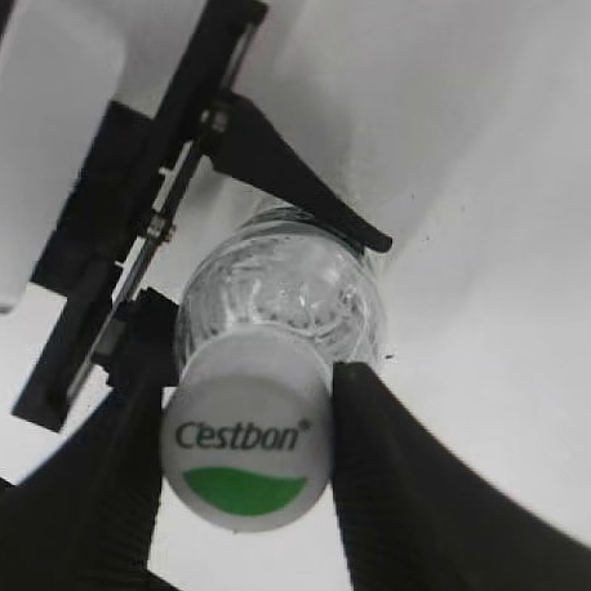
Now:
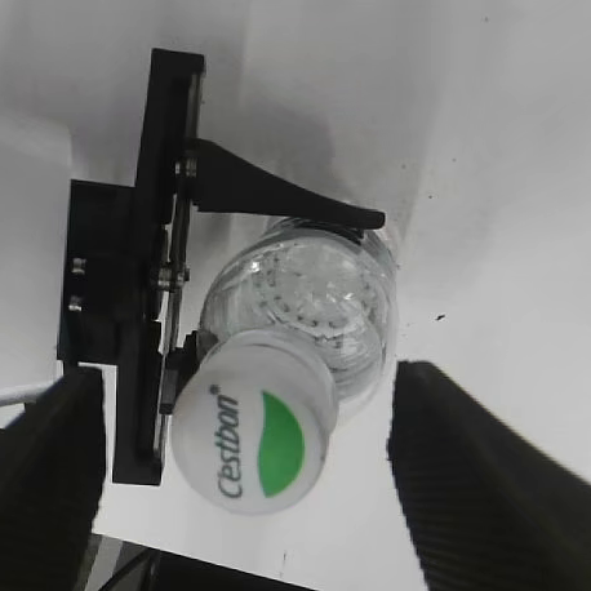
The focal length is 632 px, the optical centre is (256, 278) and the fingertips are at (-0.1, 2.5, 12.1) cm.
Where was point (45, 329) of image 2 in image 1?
[32, 244]
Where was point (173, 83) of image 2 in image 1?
[226, 26]
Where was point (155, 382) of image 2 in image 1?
[96, 326]
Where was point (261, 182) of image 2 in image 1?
[286, 162]
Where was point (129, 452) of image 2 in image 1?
[43, 389]
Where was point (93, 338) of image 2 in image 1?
[57, 262]
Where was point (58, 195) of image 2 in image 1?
[95, 104]
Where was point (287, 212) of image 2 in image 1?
[300, 203]
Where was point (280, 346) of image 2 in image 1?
[303, 359]
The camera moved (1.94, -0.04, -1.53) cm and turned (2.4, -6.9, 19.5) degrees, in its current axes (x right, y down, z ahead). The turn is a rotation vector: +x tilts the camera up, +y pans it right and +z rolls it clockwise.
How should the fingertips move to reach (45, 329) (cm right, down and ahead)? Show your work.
In image 1: (32, 244)
Lens distortion: small
Without the rotation = (32, 244) rotated by (-2.4, 6.9, -19.5) degrees = (119, 332)
Disparity in x = 119 - 45 = 74 px
Pixels from centre = 119 - 256 = -137 px
Depth = (focal length * move right - pixels from centre * move ahead) / disparity = (632 * 1.94 - (-137) * (-1.53)) / 74 = (1226.08 - 209.61) / 74 = 1016.47 / 74 = 13.7 cm
Right of the camera = (x - centre x) * depth / focal length = (45 - 256) * 13.7 / 632 = -4.6 cm
Down from the camera = (y - centre y) * depth / focal length = (329 - 278) * 13.7 / 632 = 1.1 cm
Offset = (right, down, depth) - fingertips = (-4.6, 1.1, 13.7) - (-0.1, 2.5, 12.1) = (-4.5, -1.4, 1.6) cm
If I closed now, would that point be between the fingertips? no
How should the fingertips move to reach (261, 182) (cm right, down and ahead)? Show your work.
In image 1: (286, 162)
Lens distortion: small
Without the rotation = (286, 162) rotated by (-2.4, 6.9, -19.5) degrees = (325, 172)
Disparity in x = 325 - 261 = 64 px
Pixels from centre = 325 - 256 = 69 px
Depth = (focal length * move right - pixels from centre * move ahead) / disparity = (632 * 1.94 - 69 * (-1.53)) / 64 = (1226.08 - (-105.57)) / 64 = 1331.65 / 64 = 20.8 cm
Right of the camera = (x - centre x) * depth / focal length = (261 - 256) * 20.8 / 632 = 0.2 cm
Down from the camera = (y - centre y) * depth / focal length = (182 - 278) * 20.8 / 632 = -3.2 cm
Offset = (right, down, depth) - fingertips = (0.2, -3.2, 20.8) - (-0.1, 2.5, 12.1) = (0.3, -5.7, 8.7) cm
If I closed now, would that point be between the fingertips? no
